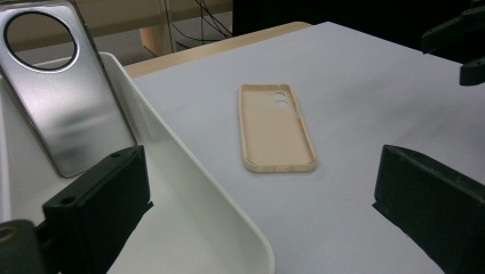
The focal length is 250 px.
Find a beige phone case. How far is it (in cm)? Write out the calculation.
Position in the image: (276, 126)
Edge pixels: (241, 130), (306, 126)
Span in the image = √((306 − 241)² + (130 − 126)²) = 65 px
True span ≈ 8.3 cm
Depth = focal length × true span ÷ span in the image = 250 × 8.3 ÷ 65 = 31.9 cm
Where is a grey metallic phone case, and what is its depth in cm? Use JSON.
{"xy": [62, 99], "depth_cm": 23.9}
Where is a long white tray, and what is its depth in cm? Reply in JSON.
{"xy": [189, 183], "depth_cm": 18.1}
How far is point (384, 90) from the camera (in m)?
0.398
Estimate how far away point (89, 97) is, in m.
0.251
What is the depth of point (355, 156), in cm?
28.6
